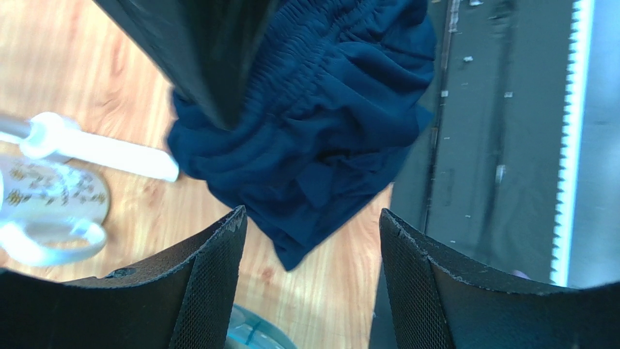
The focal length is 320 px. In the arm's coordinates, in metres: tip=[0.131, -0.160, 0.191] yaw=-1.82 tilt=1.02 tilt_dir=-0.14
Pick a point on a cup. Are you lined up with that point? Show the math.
Cup: at (54, 195)
Where the gripper would land if lowered vertically: (345, 219)
Error right in the image ~ -0.279 m
Error up in the image ~ 0.020 m
Image right, in the arm's axes = (cos(yaw), sin(yaw)) = (cos(-1.82), sin(-1.82)) = (-0.247, -0.969)
Image up, in the arm's axes = (-sin(yaw), cos(yaw)) = (0.969, -0.247)
Move = error right * image right + error up * image up = -0.279 * (-0.247, -0.969) + 0.020 * (0.969, -0.247) = (0.088, 0.265) m
Goal = tip + move = (0.131, -0.160) + (0.088, 0.265) = (0.219, 0.105) m
Length of the move = sqrt(0.088**2 + 0.265**2) = 0.279 m
Lined up (within 0.02 m)? 0.279 >= 0.02, so no
